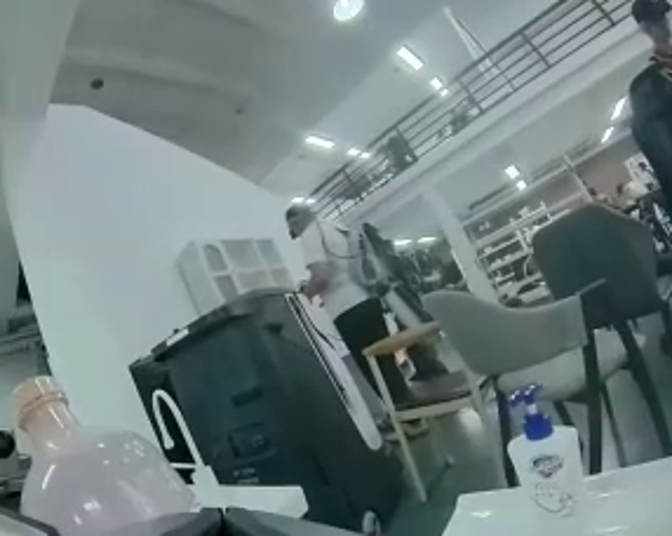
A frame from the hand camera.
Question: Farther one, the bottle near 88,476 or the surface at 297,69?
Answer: The surface at 297,69

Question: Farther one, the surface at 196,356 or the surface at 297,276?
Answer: The surface at 297,276

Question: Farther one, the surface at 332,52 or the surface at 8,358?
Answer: The surface at 332,52

